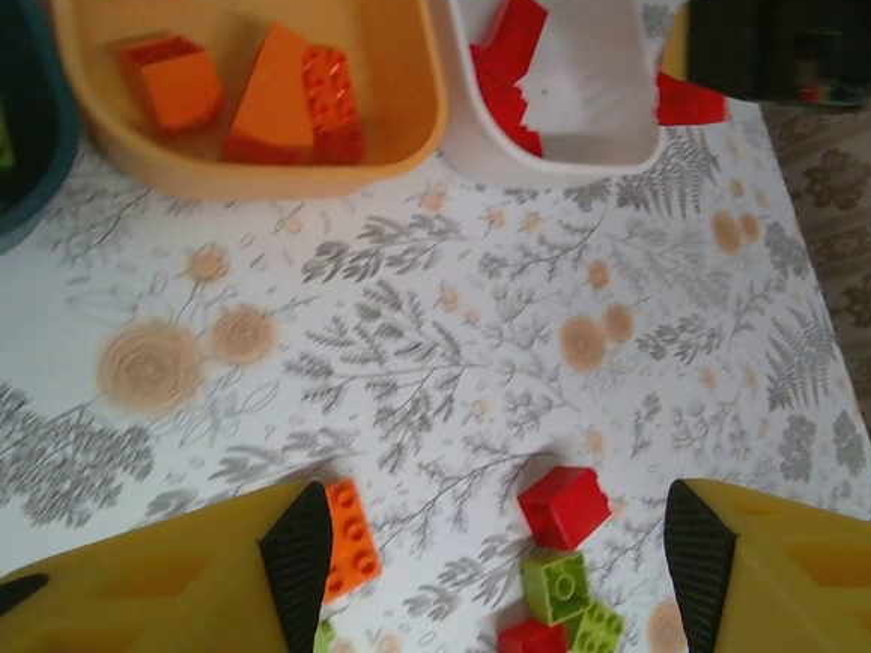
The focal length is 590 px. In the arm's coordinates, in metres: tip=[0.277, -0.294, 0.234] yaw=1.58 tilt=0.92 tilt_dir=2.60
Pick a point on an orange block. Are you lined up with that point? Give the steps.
Orange block: at (355, 566)
Where the gripper would land if lowered vertically: (226, 486)
Gap right in the picture ≈ 0.056 m
Gap up in the picture ≈ -0.036 m
Picture right, in the arm's axes = (cos(yaw), sin(yaw)) = (cos(1.58), sin(1.58)) = (-0.009, 1.000)
Picture up, in the arm's axes = (-sin(yaw), cos(yaw)) = (-1.000, -0.009)
Move = gap right × picture right + gap up × picture up = 0.056 × (-0.009, 1.000) + (-0.036) × (-1.000, -0.009) = (0.035, 0.056) m
Target = tip + move = (0.277, -0.294) + (0.035, 0.056) = (0.312, -0.238) m
Length of the move = √(0.035² + 0.056²) = 0.066 m
Lined up (within 0.02 m)? 0.066 ≥ 0.02, so no
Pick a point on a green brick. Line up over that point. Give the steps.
Green brick: at (552, 577)
Where the gripper would land if lowered vertically: (226, 486)
Gap right in the picture ≈ 0.177 m
Gap up in the picture ≈ -0.053 m
Picture right, in the arm's axes = (cos(yaw), sin(yaw)) = (cos(1.58), sin(1.58)) = (-0.009, 1.000)
Picture up, in the arm's axes = (-sin(yaw), cos(yaw)) = (-1.000, -0.009)
Move = gap right × picture right + gap up × picture up = 0.177 × (-0.009, 1.000) + (-0.053) × (-1.000, -0.009) = (0.051, 0.177) m
Target = tip + move = (0.277, -0.294) + (0.051, 0.177) = (0.328, -0.117) m
Length of the move = √(0.051² + 0.177²) = 0.184 m
Already lined up (within 0.02 m)? 0.184 ≥ 0.02, so no
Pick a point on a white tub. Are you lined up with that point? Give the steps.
White tub: at (590, 89)
Where the gripper would land if lowered vertically: (226, 486)
Gap right in the picture ≈ 0.226 m
Gap up in the picture ≈ 0.283 m
Picture right, in the arm's axes = (cos(yaw), sin(yaw)) = (cos(1.58), sin(1.58)) = (-0.009, 1.000)
Picture up, in the arm's axes = (-sin(yaw), cos(yaw)) = (-1.000, -0.009)
Move = gap right × picture right + gap up × picture up = 0.226 × (-0.009, 1.000) + 0.283 × (-1.000, -0.009) = (-0.285, 0.223) m
Target = tip + move = (0.277, -0.294) + (-0.285, 0.223) = (-0.008, -0.071) m
Length of the move = √((-0.285)² + 0.223²) = 0.362 m
Lined up (within 0.02 m)? 0.362 ≥ 0.02, so no
